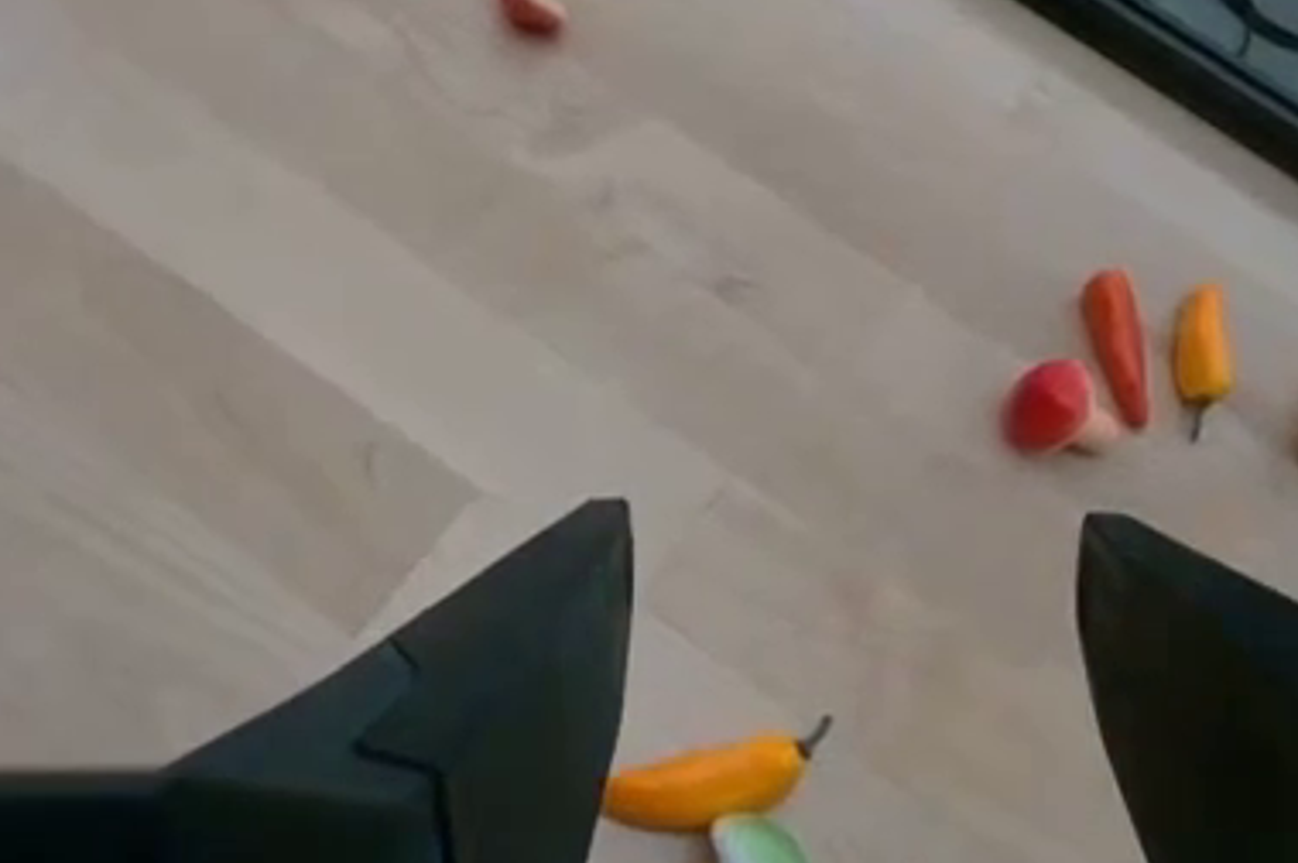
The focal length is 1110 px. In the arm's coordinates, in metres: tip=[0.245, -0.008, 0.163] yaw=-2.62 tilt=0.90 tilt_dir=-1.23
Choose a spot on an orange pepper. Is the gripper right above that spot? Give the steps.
Orange pepper: pixel (703, 775)
Where the gripper would land: (647, 801)
Offset right in the image ~ 0.013 m
Offset up in the image ~ 0.006 m
Image right, in the arm's axes = (cos(yaw), sin(yaw)) = (cos(-2.62), sin(-2.62)) = (-0.867, -0.498)
Image up, in the arm's axes = (-sin(yaw), cos(yaw)) = (0.498, -0.867)
Move = offset right * image right + offset up * image up = 0.013 * (-0.867, -0.498) + 0.006 * (0.498, -0.867) = (-0.008, -0.012) m
New position = tip + move = (0.245, -0.008) + (-0.008, -0.012) = (0.237, -0.020) m
Distance to move = sqrt((-0.008)**2 + (-0.012)**2) = 0.014 m
Lined up (within 0.02 m)? 0.014 < 0.02, so yes
